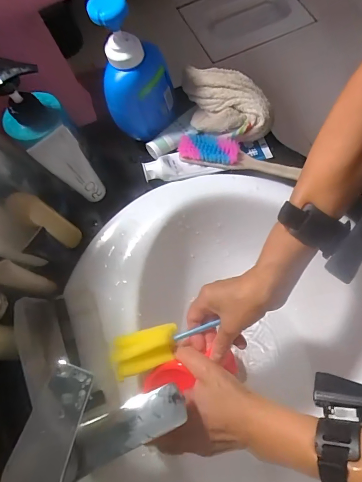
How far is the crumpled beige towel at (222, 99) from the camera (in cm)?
54.6
